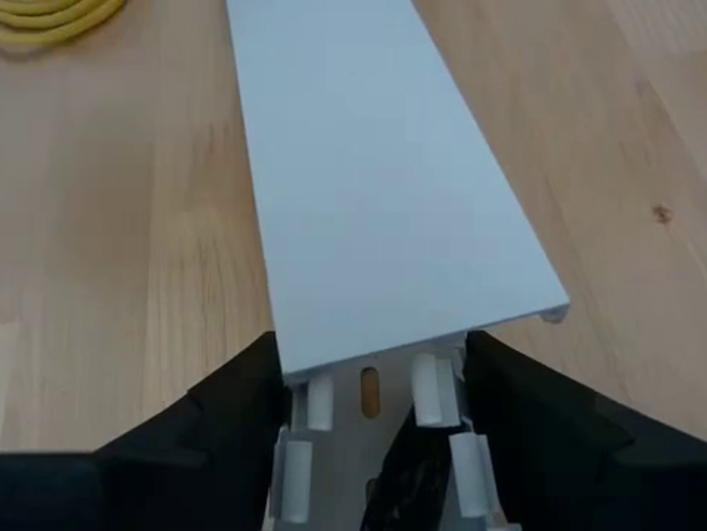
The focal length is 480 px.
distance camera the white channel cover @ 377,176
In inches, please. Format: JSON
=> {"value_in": 3.4}
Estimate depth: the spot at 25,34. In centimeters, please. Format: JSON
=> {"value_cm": 18.2}
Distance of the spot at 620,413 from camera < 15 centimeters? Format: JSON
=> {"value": true}
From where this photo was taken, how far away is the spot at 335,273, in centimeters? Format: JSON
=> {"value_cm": 7.7}
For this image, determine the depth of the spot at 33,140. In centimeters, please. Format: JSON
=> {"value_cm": 16.5}
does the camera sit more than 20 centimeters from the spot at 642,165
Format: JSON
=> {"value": false}
